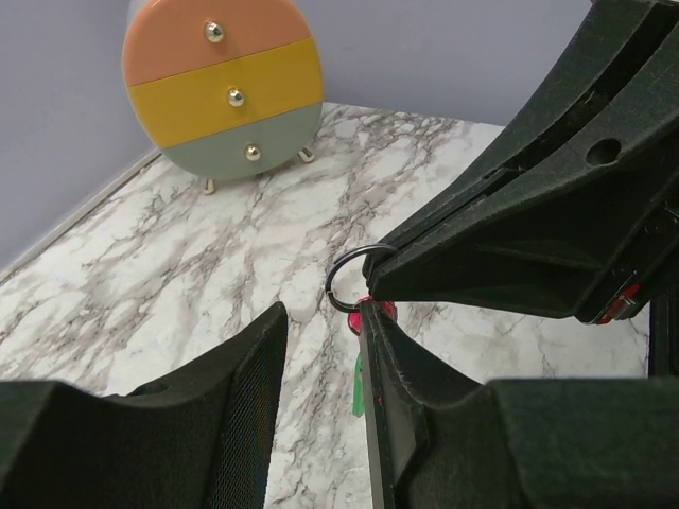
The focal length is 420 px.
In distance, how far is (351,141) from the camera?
2.128 ft

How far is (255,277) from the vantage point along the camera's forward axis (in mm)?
483

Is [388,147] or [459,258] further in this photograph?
[388,147]

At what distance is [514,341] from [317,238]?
0.25 m

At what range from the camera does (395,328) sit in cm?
11.5

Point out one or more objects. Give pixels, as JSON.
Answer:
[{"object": "keyring", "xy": [330, 280]}, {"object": "red key", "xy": [354, 320]}]

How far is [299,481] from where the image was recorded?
0.33 m

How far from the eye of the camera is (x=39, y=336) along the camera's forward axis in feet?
1.51

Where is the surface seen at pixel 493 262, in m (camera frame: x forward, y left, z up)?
(0.146, -0.053, -0.001)

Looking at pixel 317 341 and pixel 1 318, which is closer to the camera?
pixel 317 341

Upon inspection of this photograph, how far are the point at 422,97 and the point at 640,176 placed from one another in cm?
62.7

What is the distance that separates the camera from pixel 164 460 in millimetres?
52

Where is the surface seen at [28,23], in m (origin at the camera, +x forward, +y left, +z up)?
(0.514, 0.393, 0.294)

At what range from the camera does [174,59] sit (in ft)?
1.49

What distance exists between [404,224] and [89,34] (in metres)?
0.65

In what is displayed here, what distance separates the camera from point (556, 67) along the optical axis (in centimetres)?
14.1

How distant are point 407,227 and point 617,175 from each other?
7.0 cm

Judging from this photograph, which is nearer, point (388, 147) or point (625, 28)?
point (625, 28)
